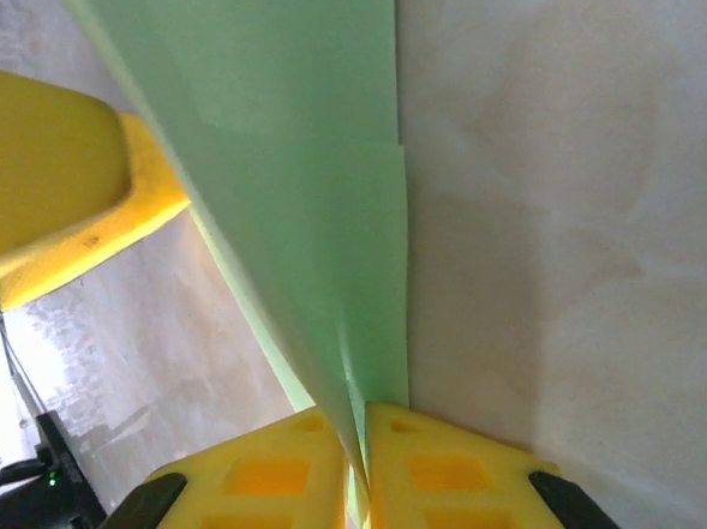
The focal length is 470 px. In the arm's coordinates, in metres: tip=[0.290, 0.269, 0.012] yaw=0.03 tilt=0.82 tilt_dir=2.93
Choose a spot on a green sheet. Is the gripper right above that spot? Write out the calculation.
Green sheet: pixel (255, 60)
Where the gripper would land: (375, 417)
Gap right in the picture: about -0.016 m
Gap up in the picture: about 0.069 m
Picture right, in the arm's axes = (cos(yaw), sin(yaw)) = (cos(0.03), sin(0.03)) = (1.000, 0.030)
Picture up, in the arm's axes = (-sin(yaw), cos(yaw)) = (-0.030, 1.000)
Move = gap right * picture right + gap up * picture up = -0.016 * (1.000, 0.030) + 0.069 * (-0.030, 1.000) = (-0.018, 0.069) m
Goal = tip + move = (0.290, 0.269) + (-0.018, 0.069) = (0.272, 0.338) m
Distance to move = sqrt((-0.018)^2 + 0.069^2) = 0.071 m
Lined up (within 0.02 m)? 0.071 >= 0.02, so no
